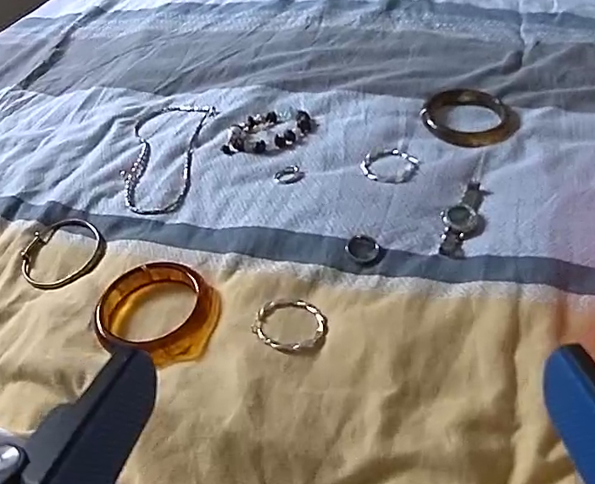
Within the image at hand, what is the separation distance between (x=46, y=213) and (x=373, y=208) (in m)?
0.270

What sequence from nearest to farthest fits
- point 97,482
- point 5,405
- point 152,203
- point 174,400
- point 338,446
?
point 97,482 < point 338,446 < point 174,400 < point 5,405 < point 152,203

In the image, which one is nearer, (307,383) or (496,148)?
(307,383)

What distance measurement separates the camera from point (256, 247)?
0.342 m

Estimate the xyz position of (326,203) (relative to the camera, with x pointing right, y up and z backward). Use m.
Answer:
(0.020, 0.026, -0.360)

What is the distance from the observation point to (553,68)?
455 millimetres

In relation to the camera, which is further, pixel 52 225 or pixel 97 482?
pixel 52 225

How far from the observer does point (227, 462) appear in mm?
232

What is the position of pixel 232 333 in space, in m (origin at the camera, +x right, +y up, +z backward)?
(-0.037, -0.052, -0.292)

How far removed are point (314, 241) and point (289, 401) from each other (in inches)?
4.61

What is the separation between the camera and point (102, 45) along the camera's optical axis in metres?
0.666

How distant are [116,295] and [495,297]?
235 mm

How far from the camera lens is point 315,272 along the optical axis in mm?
319

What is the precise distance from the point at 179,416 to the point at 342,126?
274mm

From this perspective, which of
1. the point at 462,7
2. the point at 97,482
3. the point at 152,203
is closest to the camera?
the point at 97,482

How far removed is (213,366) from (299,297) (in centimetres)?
6.6

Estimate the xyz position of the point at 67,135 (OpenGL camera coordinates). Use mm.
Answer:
(-239, 105, -491)

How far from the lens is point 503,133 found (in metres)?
0.393

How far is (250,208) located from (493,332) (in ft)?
0.621

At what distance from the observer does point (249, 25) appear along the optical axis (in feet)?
2.046

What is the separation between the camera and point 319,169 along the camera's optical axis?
0.392 metres

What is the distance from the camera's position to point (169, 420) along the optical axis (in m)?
0.247
